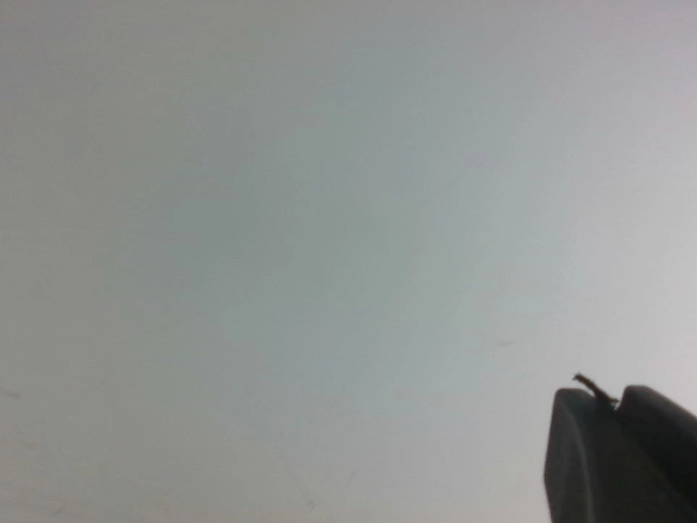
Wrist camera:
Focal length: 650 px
The z-distance from the camera to the surface at [402, 36] is 23.2in.
distance from the surface at [631, 253] to the surface at [402, 36] is roughly 11.4in
The surface at [578, 40] is at a depth of 23.5in.
